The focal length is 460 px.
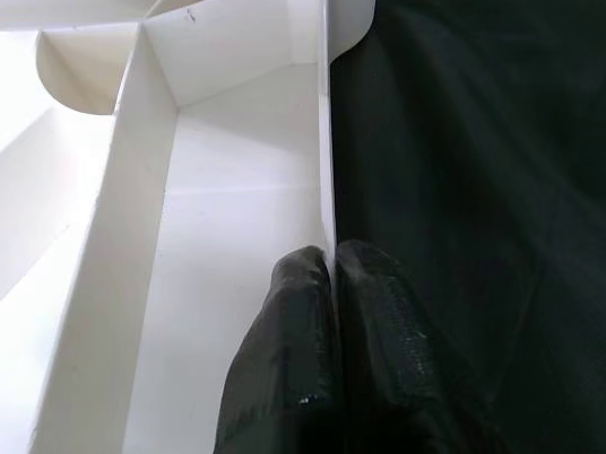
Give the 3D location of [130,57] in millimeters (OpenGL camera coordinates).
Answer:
(-61, 60, -160)

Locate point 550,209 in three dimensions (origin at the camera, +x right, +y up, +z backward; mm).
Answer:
(81, 6, -151)

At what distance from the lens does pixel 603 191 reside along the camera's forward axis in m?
0.15

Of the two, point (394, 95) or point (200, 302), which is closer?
point (200, 302)

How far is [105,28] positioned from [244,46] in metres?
0.05

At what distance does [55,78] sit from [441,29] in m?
0.16

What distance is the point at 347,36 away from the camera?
19.8 cm

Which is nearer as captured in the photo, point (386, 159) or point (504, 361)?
point (504, 361)

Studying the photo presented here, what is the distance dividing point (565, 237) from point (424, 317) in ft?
0.34

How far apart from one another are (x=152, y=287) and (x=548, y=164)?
142 millimetres

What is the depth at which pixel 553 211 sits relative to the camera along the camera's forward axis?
151mm

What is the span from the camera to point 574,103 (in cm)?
17.6

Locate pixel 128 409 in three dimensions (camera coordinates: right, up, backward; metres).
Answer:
(-0.048, -0.051, -0.124)

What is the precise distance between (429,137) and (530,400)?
3.82 inches

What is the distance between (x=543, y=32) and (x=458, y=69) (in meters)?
0.04

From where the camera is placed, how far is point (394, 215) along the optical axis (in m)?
0.16

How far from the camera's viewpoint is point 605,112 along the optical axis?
172 mm

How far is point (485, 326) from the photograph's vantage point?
13.3 centimetres

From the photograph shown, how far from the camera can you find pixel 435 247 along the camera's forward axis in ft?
0.49

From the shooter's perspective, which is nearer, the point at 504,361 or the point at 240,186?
the point at 504,361

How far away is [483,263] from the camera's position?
14.4 cm
